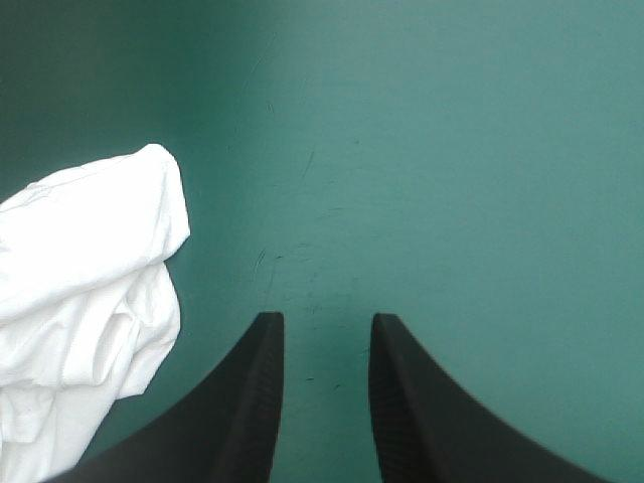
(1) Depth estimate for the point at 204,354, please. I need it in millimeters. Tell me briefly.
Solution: Estimated at 355 millimeters.
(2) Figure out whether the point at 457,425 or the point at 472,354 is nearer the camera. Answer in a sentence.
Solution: The point at 457,425 is nearer the lens.
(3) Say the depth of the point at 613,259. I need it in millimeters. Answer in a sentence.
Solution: The depth is 354 millimeters.
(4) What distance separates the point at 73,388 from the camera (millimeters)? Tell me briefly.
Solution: About 345 millimeters.
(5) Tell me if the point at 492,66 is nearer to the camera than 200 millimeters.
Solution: no
